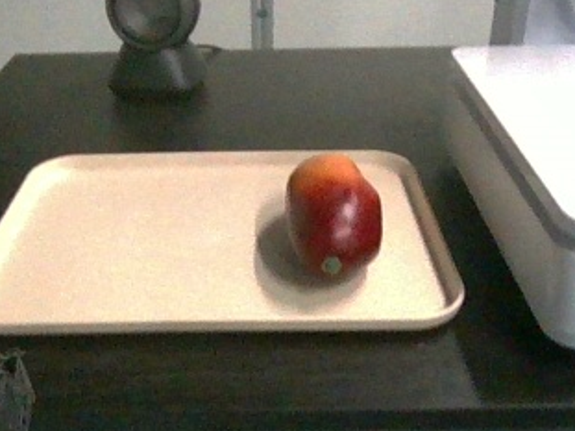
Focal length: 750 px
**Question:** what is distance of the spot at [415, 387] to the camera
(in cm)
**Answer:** approximately 39 centimeters

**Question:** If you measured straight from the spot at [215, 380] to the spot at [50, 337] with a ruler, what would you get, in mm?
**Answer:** approximately 105 millimeters

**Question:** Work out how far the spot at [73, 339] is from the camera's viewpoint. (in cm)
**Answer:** approximately 42 centimeters

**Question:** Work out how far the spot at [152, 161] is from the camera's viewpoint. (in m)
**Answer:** approximately 0.61 meters

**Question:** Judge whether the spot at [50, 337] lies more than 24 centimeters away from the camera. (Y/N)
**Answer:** Y

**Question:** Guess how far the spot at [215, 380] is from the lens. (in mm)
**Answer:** approximately 393 millimeters

